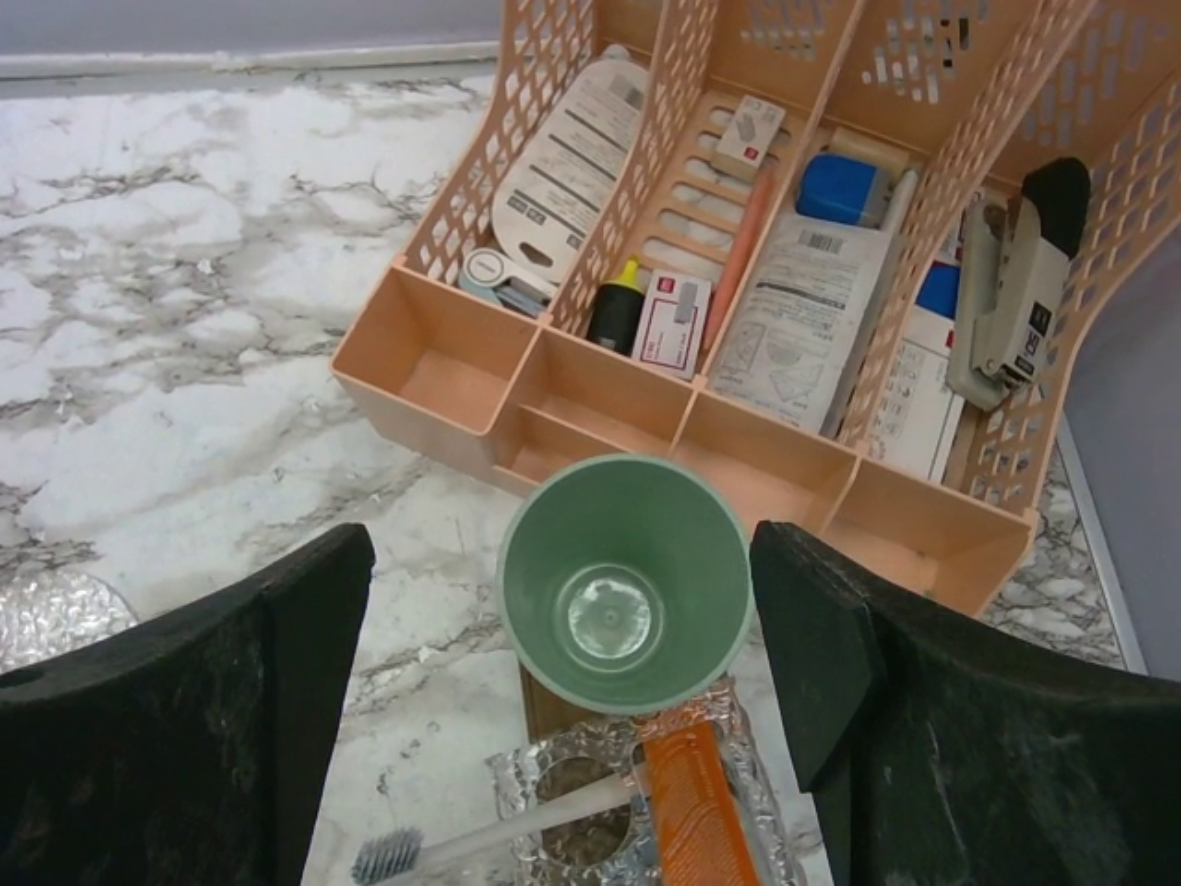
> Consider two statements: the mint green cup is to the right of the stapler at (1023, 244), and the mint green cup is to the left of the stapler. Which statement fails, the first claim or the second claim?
the first claim
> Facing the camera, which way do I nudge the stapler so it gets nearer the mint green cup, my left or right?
right
